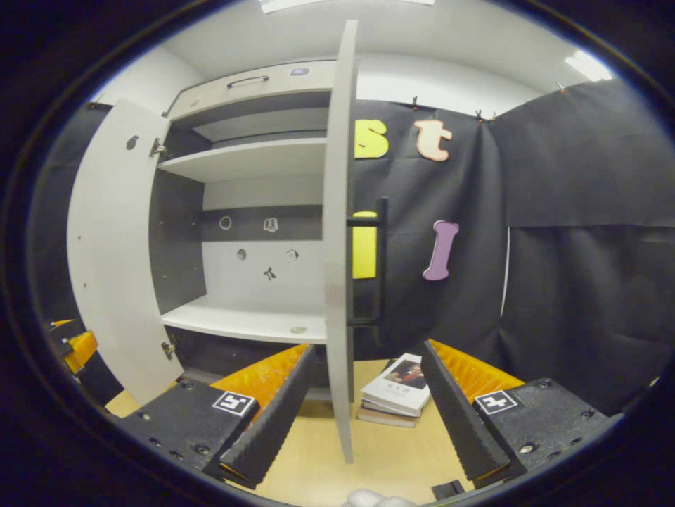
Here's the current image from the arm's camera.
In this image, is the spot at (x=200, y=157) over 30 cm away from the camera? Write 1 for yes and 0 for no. 1
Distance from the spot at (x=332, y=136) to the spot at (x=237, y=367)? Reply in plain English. The real-world distance between the spot at (x=237, y=367) and the spot at (x=332, y=136) is approximately 75.8 cm.
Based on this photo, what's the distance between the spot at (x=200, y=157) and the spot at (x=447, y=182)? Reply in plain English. The direct distance between the spot at (x=200, y=157) and the spot at (x=447, y=182) works out to 93.2 cm.
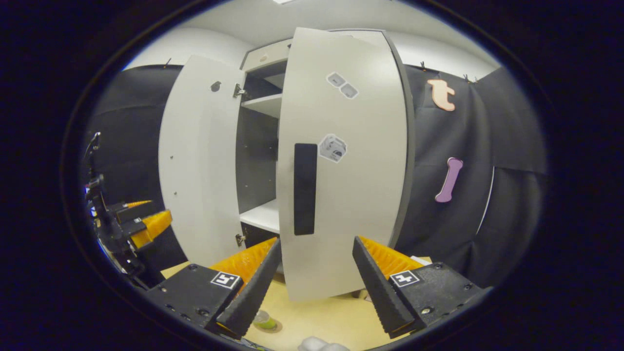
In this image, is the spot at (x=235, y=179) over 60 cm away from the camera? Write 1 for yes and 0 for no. 0
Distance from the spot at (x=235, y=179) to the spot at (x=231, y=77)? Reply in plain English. The real-world distance between the spot at (x=231, y=77) and the spot at (x=235, y=179) is approximately 39.0 cm.
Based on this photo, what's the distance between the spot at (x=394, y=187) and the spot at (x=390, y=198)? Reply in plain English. The direct distance between the spot at (x=394, y=187) and the spot at (x=390, y=198) works out to 2.5 cm.
